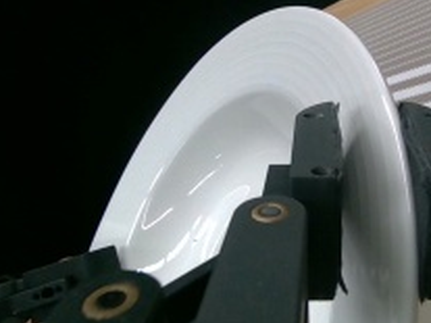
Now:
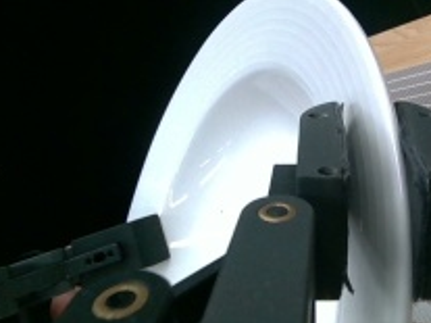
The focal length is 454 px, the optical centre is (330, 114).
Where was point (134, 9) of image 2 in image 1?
[139, 16]
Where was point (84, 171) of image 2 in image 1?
[85, 159]
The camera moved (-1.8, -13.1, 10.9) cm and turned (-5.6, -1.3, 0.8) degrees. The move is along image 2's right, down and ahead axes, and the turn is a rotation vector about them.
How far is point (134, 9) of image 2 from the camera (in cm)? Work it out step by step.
Same point in image 1: (139, 16)
Lens distortion: small
Without the rotation = (139, 16) rotated by (5.6, 1.3, -0.8) degrees = (145, -28)
Parallax in y = -28 - 9 = -37 px
Pixels from centre = -28 - 114 = -142 px
Depth = (focal length * move down - pixels from centre * move ahead) / parallax = (454 * (-13.1) - (-142) * 10.9) / (-37) = (-5947.4 - (-1547.8)) / (-37) = -4399.6 / (-37) = 118.9 cm
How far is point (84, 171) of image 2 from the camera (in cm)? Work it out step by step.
Same point in image 1: (85, 159)
Lens distortion: small
Without the rotation = (85, 159) rotated by (5.6, 1.3, -0.8) degrees = (100, 117)
Parallax in y = 117 - 171 = -54 px
Pixels from centre = 117 - 114 = 3 px
Depth = (focal length * move down - pixels from centre * move ahead) / parallax = (454 * (-13.1) - 3 * 10.9) / (-54) = (-5947.4 - 32.7) / (-54) = -5980.1 / (-54) = 110.7 cm
